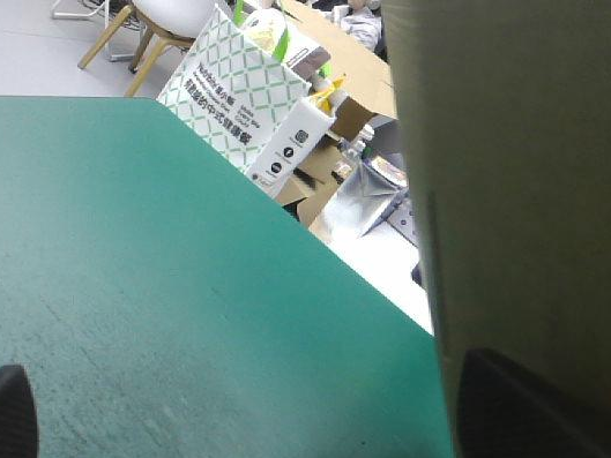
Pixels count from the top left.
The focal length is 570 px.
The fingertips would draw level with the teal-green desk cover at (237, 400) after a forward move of 0.315 m.
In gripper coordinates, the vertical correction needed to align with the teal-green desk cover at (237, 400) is 0.227 m down.
